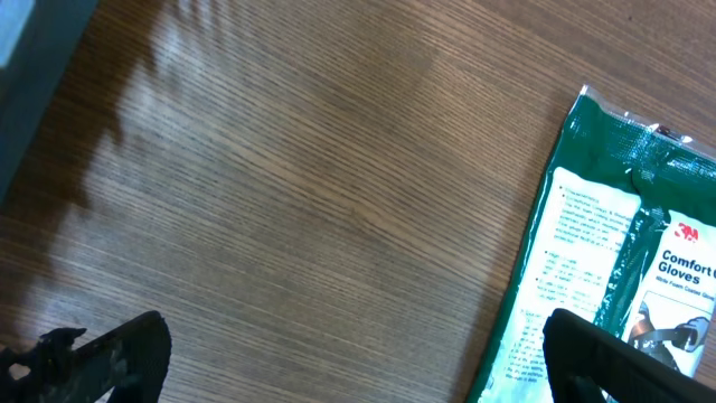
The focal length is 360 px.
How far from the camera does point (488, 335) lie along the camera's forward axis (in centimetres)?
20.4

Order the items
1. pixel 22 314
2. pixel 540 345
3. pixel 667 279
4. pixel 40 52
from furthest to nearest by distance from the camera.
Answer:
pixel 667 279, pixel 22 314, pixel 40 52, pixel 540 345

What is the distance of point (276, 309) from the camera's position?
0.19m

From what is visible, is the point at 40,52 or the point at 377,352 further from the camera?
the point at 377,352

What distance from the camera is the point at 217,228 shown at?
0.594 ft

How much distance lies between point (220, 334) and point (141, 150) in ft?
0.33

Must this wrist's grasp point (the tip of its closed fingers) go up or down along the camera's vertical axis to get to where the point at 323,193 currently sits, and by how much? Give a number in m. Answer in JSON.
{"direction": "up", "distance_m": 0.039}

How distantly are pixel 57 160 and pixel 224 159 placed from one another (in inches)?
3.00

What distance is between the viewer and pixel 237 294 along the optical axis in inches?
7.25

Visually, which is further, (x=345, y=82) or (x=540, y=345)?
(x=345, y=82)

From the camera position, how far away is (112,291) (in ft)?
0.58

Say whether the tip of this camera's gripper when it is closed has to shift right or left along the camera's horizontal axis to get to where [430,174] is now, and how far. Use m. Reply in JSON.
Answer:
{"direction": "right", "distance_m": 0.039}

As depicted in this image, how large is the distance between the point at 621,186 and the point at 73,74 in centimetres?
28.9

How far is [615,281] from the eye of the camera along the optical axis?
20.3 centimetres

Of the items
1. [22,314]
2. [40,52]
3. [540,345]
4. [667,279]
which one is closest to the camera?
[540,345]

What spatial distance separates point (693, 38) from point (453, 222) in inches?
7.04

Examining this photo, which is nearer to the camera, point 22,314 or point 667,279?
point 22,314

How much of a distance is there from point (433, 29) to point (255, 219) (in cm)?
13.5

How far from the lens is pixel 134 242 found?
176 millimetres

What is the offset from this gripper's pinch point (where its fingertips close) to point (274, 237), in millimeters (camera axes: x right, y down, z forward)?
(-42, -16, 90)

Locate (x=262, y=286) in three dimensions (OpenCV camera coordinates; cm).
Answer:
(-4.9, 4.3, 18.6)

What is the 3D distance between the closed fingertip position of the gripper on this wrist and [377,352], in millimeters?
112

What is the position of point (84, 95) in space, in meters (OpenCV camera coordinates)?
(-0.129, -0.050, 0.169)

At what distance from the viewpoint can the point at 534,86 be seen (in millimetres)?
199

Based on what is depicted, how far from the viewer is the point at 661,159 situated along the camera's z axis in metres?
0.21

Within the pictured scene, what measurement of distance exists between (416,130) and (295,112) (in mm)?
63

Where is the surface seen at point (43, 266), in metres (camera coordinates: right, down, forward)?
(-0.151, 0.031, 0.171)
